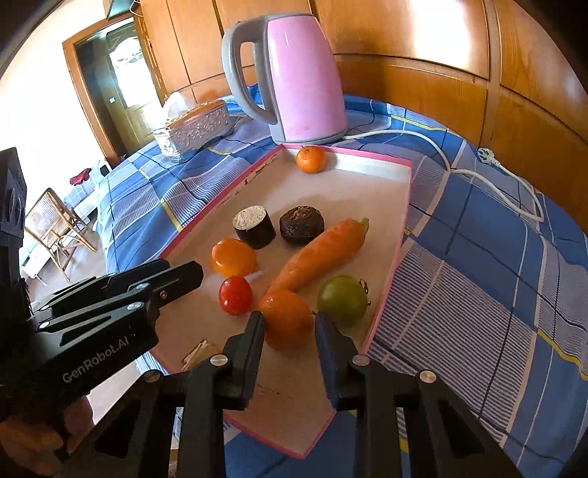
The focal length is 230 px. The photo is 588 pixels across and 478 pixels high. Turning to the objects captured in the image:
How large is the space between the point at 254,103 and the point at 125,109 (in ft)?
12.711

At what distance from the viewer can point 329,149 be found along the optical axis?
26.9 centimetres

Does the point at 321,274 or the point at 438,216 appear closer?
the point at 321,274

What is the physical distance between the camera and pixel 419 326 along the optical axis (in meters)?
0.142

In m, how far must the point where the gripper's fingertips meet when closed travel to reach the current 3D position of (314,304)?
0.038

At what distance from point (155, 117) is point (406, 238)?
408.1 cm

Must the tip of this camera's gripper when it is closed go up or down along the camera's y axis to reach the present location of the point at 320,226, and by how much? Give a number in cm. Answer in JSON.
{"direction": "up", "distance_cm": 6.2}

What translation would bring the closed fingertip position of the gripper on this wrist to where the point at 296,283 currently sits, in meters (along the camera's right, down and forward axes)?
(0.004, -0.017, 0.034)

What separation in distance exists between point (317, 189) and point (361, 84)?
0.342 m

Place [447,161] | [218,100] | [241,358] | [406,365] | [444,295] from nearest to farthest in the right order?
[241,358], [406,365], [444,295], [447,161], [218,100]

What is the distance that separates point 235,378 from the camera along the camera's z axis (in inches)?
2.74

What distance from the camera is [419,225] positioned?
0.204 meters

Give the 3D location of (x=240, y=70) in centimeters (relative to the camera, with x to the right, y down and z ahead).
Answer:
(-6.7, -25.5, 22.7)

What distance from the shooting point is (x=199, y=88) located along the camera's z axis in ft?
2.419

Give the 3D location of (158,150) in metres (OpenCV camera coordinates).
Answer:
(-0.415, -0.334, 0.572)

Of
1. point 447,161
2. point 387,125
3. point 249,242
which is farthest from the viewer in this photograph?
point 387,125

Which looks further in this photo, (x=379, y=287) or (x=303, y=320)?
(x=379, y=287)

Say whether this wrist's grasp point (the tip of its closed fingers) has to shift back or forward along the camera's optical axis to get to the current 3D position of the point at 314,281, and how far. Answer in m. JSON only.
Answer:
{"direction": "forward", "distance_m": 0.044}

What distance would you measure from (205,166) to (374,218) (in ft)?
1.074

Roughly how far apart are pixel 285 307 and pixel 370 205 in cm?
15.5

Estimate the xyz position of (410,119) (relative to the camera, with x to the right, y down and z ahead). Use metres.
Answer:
(0.239, -0.269, 0.337)

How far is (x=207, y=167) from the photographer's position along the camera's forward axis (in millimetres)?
378

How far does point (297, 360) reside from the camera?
0.140 meters

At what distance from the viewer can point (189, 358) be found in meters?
0.122

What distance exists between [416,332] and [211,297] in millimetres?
167

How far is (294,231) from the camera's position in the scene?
0.191 m

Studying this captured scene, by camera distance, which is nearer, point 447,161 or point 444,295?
point 444,295
